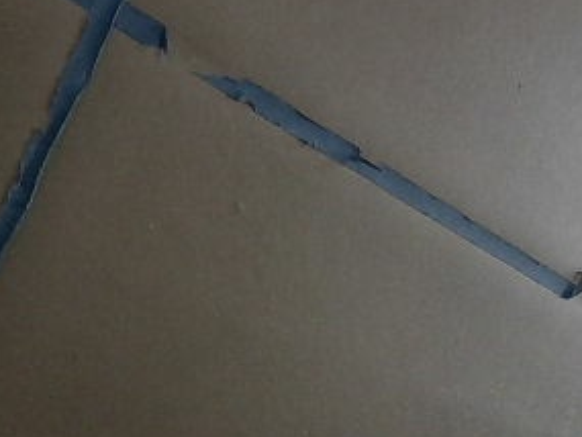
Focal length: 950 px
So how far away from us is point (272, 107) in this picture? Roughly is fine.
I'd say 38 cm.

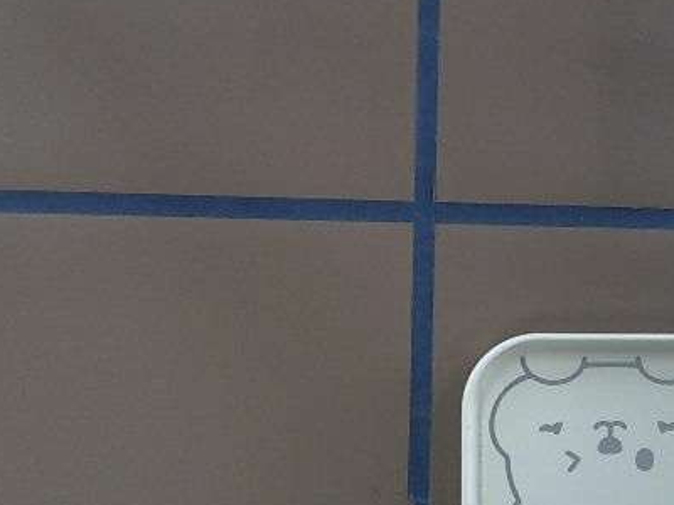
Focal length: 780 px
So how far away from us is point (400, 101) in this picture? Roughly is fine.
I'd say 36 cm.

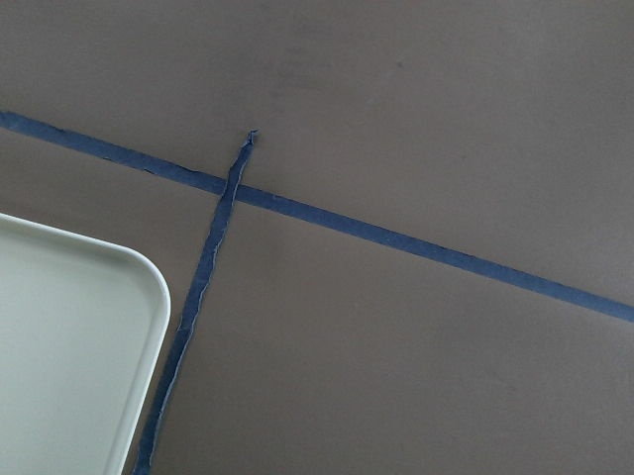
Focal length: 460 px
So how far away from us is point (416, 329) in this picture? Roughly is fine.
I'd say 28 cm.

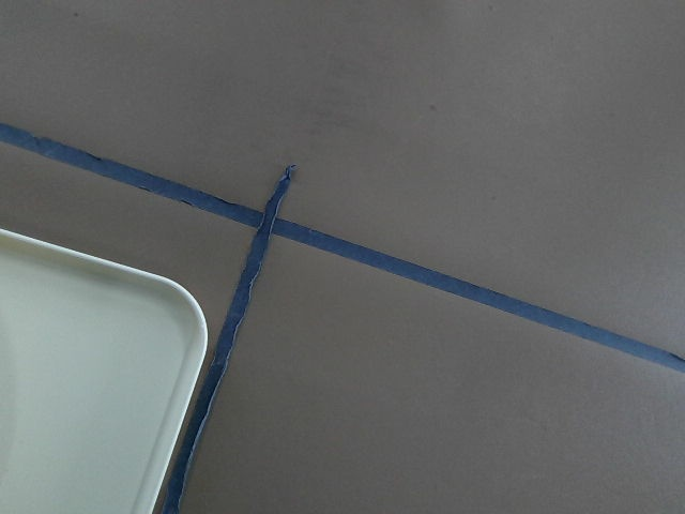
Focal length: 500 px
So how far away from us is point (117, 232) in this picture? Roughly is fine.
I'd say 28 cm.

